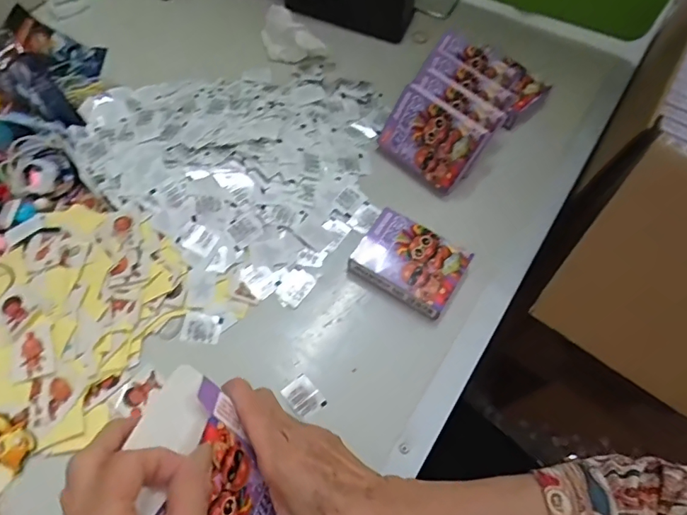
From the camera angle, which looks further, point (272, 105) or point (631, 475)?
point (272, 105)

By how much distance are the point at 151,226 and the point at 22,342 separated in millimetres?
133

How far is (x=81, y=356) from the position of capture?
1.225 ft

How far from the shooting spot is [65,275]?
394mm

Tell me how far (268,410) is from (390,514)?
9.7cm

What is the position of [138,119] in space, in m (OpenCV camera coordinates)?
(-0.201, -0.135, 0.473)

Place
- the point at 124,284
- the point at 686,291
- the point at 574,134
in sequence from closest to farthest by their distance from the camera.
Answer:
the point at 124,284
the point at 686,291
the point at 574,134

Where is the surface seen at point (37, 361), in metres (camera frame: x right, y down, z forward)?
(-0.232, 0.079, 0.366)

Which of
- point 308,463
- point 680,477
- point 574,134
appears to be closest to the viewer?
point 308,463

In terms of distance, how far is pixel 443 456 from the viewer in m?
0.528

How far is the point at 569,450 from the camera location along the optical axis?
3.237ft

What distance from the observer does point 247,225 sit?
0.438 meters

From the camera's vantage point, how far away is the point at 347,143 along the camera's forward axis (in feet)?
1.625

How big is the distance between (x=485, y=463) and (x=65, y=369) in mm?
421

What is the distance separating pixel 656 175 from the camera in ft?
1.350

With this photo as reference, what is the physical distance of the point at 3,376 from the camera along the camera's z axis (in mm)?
359

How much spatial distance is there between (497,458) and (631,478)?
21.4cm

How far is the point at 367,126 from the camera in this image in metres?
0.506

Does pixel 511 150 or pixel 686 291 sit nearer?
pixel 686 291

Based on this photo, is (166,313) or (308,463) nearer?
(308,463)

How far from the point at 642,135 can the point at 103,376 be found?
1.528 feet

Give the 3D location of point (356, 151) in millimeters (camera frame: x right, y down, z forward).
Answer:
(14, -108, 491)

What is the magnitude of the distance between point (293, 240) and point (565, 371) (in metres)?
0.484
